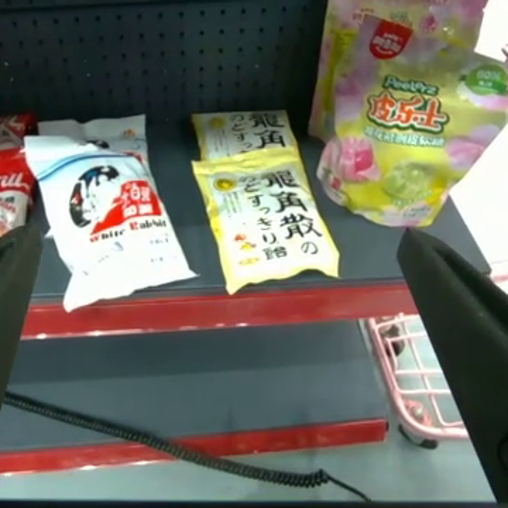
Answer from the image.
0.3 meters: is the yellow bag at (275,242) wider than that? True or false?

false

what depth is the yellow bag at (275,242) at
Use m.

0.483 meters

